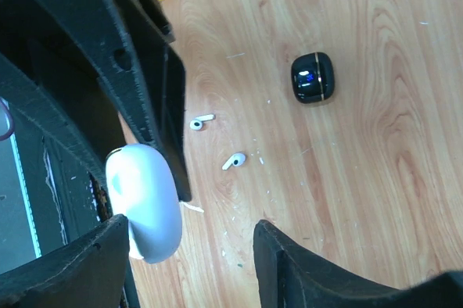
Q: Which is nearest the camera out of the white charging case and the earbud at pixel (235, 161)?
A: The white charging case
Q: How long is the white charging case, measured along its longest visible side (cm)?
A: Approx. 5.3 centimeters
